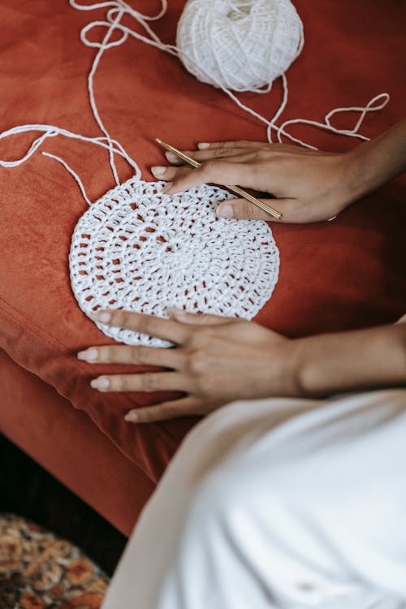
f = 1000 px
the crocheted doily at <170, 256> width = 173mm
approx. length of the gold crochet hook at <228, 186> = 124mm
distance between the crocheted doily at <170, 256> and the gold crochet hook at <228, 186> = 80mm
